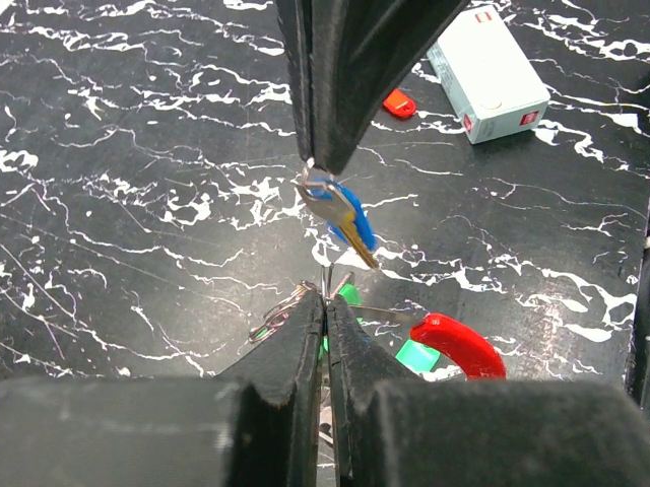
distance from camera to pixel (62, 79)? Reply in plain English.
The estimated depth of pixel (62, 79) from the camera is 17.9 in.
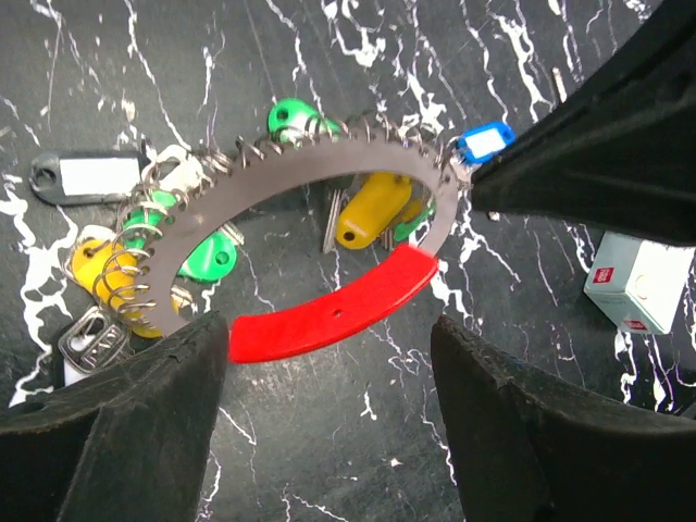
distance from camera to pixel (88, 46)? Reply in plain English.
The estimated depth of pixel (88, 46) from the camera is 7.7 in.
